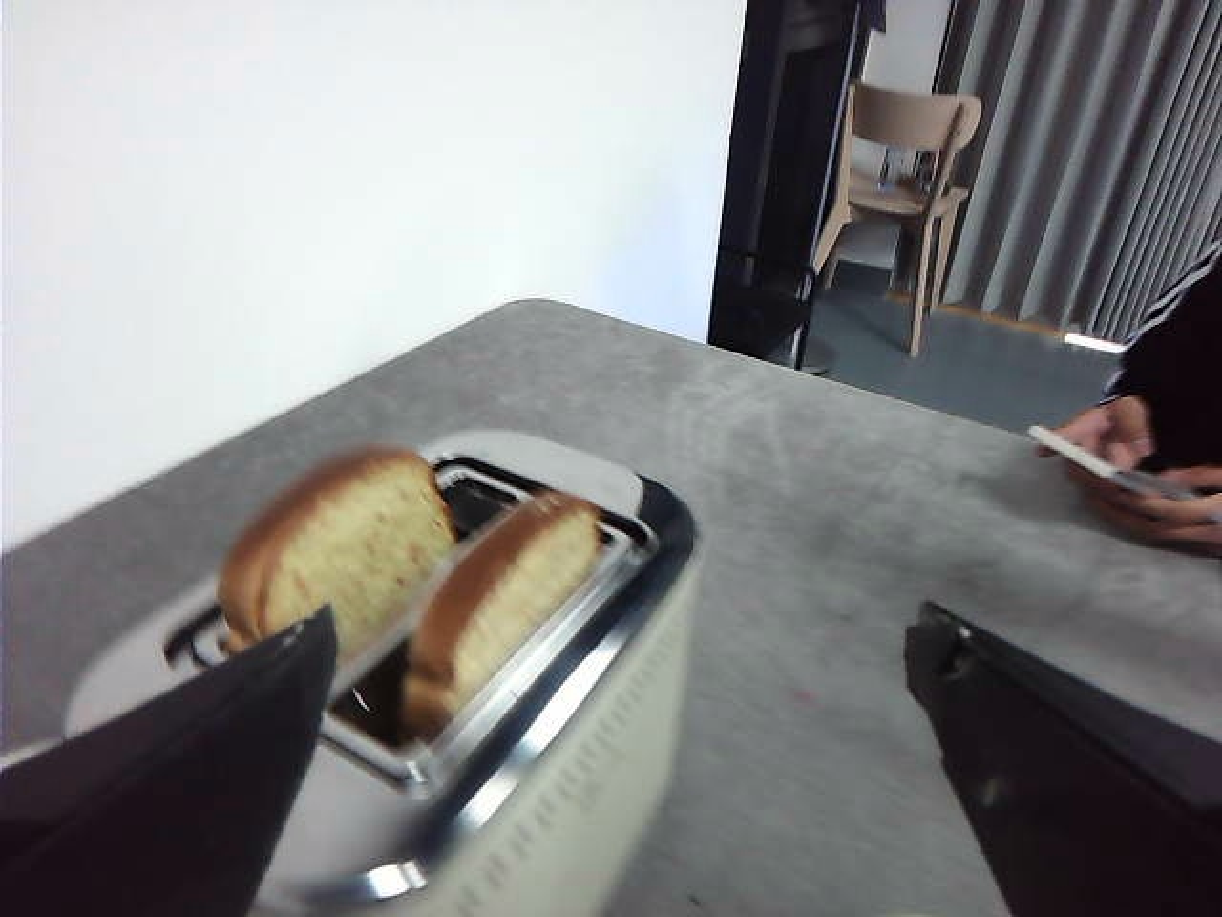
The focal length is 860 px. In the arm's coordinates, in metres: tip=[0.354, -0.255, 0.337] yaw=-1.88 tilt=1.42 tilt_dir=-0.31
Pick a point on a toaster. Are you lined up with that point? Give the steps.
Toaster: at (573, 803)
Spot straight below the gripper: below the image
Gap right in the image ≈ -0.015 m
Gap up in the image ≈ 0.128 m
Image right, in the arm's axes = (cos(yaw), sin(yaw)) = (cos(-1.88), sin(-1.88)) = (-0.304, -0.953)
Image up, in the arm's axes = (-sin(yaw), cos(yaw)) = (0.953, -0.304)
Move = gap right × image right + gap up × image up = -0.015 × (-0.304, -0.953) + 0.128 × (0.953, -0.304) = (0.127, -0.025) m
Target = tip + move = (0.354, -0.255) + (0.127, -0.025) = (0.481, -0.280) m
Distance to move = √(0.127² + (-0.025)²) = 0.129 m
Lined up (within 0.02 m)? 0.129 ≥ 0.02, so no
